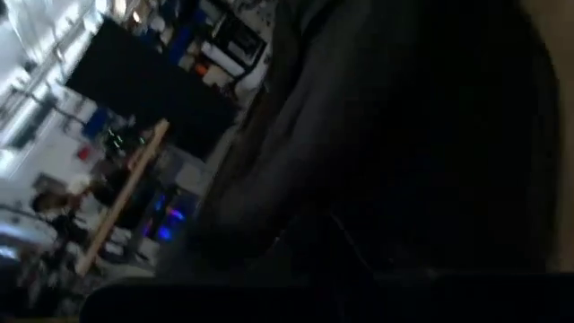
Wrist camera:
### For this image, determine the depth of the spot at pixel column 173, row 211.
Maybe 8.0 feet.

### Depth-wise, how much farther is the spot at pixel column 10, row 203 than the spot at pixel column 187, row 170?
It's 2.5 feet farther away.

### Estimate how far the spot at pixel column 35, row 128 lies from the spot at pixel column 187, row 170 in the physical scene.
About 8.3 feet apart.

